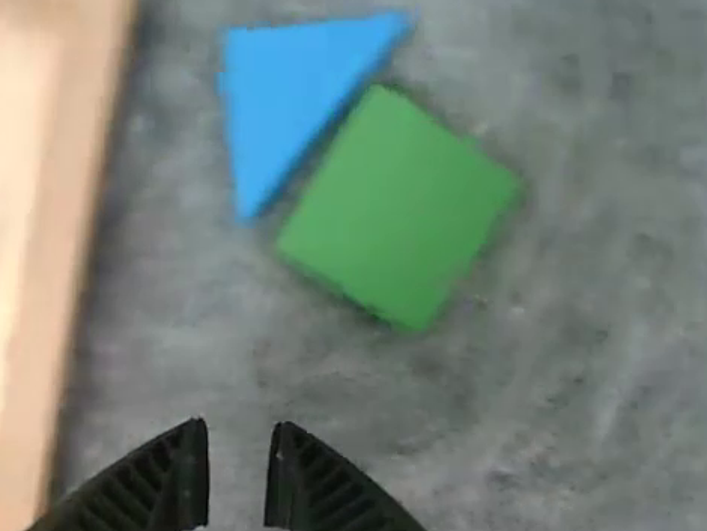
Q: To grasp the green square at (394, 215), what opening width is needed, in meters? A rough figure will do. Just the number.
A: 0.04
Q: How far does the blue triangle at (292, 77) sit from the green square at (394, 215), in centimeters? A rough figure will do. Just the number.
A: 3
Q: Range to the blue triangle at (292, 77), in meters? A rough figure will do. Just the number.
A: 0.12
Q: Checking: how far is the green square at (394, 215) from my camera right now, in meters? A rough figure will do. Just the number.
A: 0.13
